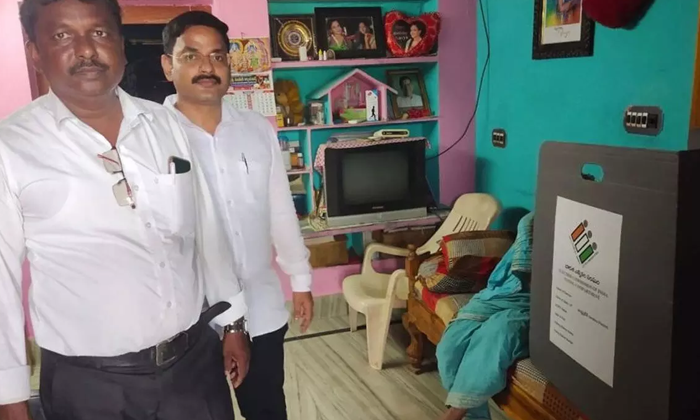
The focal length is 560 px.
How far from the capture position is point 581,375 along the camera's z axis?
919 millimetres

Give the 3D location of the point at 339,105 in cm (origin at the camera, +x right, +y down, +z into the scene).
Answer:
(-6, -63, 337)

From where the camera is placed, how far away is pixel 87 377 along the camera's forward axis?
3.40 feet

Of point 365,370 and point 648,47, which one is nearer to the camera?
point 648,47

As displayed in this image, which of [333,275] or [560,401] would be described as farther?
[333,275]

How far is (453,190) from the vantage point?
3.51 metres

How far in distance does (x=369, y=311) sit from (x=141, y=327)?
170 cm

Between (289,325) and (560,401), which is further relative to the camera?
(289,325)

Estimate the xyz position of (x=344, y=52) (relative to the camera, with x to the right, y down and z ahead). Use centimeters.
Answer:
(-3, -91, 322)

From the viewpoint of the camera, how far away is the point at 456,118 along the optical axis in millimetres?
3424

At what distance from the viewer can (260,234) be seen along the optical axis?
1.52 metres

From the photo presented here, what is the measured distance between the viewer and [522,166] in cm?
298

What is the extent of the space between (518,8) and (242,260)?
218 cm

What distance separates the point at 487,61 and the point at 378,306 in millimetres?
1605

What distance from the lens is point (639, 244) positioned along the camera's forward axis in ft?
2.51

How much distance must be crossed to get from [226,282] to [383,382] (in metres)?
1.52

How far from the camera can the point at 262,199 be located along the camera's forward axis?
5.01ft

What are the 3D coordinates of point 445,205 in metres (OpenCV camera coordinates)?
(0.60, -0.03, 3.46)

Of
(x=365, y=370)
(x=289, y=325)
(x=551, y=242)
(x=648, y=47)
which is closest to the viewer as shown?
(x=551, y=242)

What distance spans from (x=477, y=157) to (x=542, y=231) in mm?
2537

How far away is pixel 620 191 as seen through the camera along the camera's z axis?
796 millimetres

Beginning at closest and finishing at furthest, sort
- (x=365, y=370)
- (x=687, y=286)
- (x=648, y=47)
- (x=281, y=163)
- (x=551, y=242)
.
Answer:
1. (x=687, y=286)
2. (x=551, y=242)
3. (x=281, y=163)
4. (x=648, y=47)
5. (x=365, y=370)

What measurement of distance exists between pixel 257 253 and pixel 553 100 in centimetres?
183
